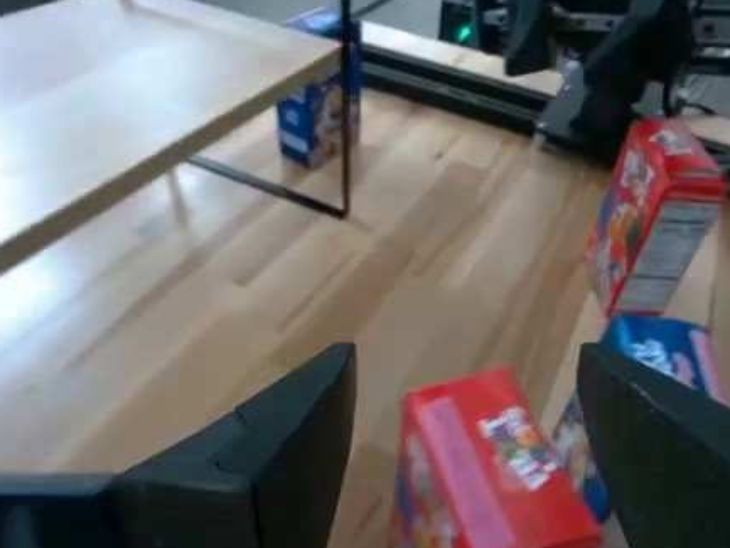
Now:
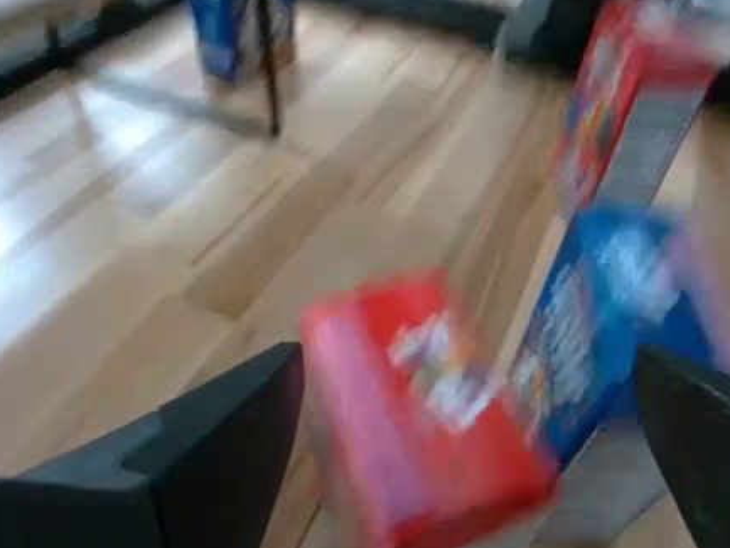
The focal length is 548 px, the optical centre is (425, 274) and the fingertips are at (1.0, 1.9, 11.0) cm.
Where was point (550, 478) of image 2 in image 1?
[597, 528]
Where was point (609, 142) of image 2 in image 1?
[637, 241]
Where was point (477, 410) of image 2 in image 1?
[545, 476]
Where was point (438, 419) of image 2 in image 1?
[517, 481]
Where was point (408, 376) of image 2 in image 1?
[493, 449]
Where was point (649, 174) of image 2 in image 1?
[673, 268]
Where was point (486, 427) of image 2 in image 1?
[551, 488]
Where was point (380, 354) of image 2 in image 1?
[470, 431]
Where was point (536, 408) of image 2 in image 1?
[579, 469]
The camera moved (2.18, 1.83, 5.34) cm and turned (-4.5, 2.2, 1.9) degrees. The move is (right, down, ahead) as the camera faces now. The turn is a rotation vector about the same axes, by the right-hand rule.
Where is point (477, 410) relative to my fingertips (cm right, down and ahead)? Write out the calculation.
Same point in image 1: (545, 476)
Lens distortion: small
Without the rotation = (545, 476) rotated by (4.5, -2.2, -1.9) degrees = (526, 423)
Disparity in x = 526 - 477 = 49 px
Pixels from centre = 526 - 425 = 101 px
Depth = (focal length * move right - pixels from centre * move ahead) / disparity = (548 * 2.18 - 101 * 5.34) / 49 = (1194.64 - 539.34) / 49 = 655.3 / 49 = 13.4 cm
Right of the camera = (x - centre x) * depth / focal length = (477 - 425) * 13.4 / 548 = 1.3 cm
Down from the camera = (y - centre y) * depth / focal length = (410 - 274) * 13.4 / 548 = 3.3 cm
From the fingertips = (right, down, depth) - fingertips = (1.3, 3.3, 13.4) - (1.0, 1.9, 11.0) = (0.3, 1.4, 2.4) cm
Between the fingers? no
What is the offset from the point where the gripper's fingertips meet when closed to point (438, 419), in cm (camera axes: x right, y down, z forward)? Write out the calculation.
Same point in image 1: (517, 481)
Lens distortion: small
Without the rotation = (517, 481) rotated by (4.5, -2.2, -1.9) degrees = (499, 429)
Disparity in x = 499 - 438 = 61 px
Pixels from centre = 499 - 425 = 74 px
Depth = (focal length * move right - pixels from centre * move ahead) / disparity = (548 * 2.18 - 74 * 5.34) / 61 = (1194.64 - 395.16) / 61 = 799.48 / 61 = 13.1 cm
Right of the camera = (x - centre x) * depth / focal length = (438 - 425) * 13.1 / 548 = 0.3 cm
Down from the camera = (y - centre y) * depth / focal length = (419 - 274) * 13.1 / 548 = 3.5 cm
From the fingertips = (right, down, depth) - fingertips = (0.3, 3.5, 13.1) - (1.0, 1.9, 11.0) = (-0.7, 1.6, 2.1) cm
Between the fingers? no
